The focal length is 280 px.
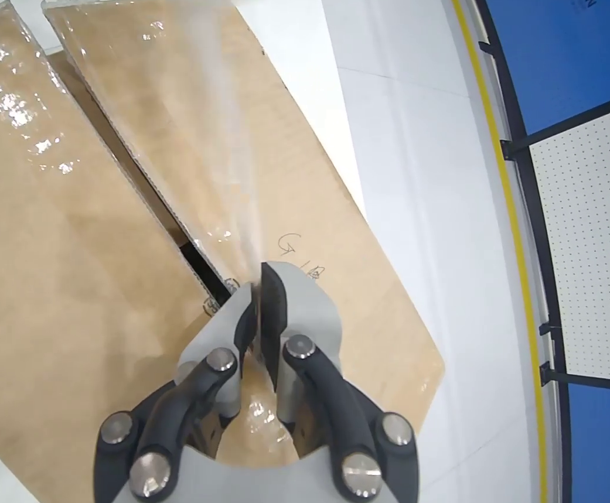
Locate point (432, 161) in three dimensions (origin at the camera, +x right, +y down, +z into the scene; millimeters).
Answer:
(580, -400, 1406)

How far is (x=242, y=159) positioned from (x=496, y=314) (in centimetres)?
173.9

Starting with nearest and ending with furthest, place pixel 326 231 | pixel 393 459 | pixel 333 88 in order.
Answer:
pixel 393 459 < pixel 326 231 < pixel 333 88

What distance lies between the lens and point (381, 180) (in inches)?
48.47

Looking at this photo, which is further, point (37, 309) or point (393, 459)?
point (37, 309)

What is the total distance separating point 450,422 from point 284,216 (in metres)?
1.555

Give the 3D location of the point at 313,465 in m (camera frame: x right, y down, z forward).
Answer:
(0.002, 0.046, 0.057)

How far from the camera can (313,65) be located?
1.409ft

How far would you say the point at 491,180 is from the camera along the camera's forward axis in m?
1.634

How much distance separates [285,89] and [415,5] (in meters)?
1.875

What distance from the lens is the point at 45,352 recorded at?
111 millimetres

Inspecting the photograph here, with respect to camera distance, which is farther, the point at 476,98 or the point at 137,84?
the point at 476,98

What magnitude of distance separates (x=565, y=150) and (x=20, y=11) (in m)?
2.129

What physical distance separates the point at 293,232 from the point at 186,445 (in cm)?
13.3

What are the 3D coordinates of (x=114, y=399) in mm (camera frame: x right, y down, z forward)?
(-92, 72, 121)

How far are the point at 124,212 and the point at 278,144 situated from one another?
0.100 m

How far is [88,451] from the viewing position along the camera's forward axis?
11.3cm

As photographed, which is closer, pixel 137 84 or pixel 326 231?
pixel 137 84

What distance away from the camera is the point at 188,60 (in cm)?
15.7

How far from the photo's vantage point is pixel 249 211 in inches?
6.38

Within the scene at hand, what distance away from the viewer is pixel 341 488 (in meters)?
0.054

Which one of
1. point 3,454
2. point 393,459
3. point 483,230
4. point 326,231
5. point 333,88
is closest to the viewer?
point 393,459

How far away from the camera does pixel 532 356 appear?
5.544 ft
